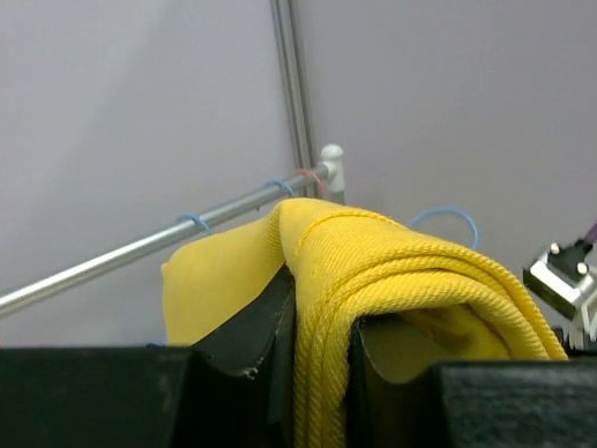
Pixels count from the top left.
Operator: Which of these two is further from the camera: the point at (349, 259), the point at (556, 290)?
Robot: the point at (556, 290)
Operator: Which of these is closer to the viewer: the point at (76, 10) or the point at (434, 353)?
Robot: the point at (434, 353)
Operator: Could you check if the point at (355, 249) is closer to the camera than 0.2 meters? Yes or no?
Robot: yes
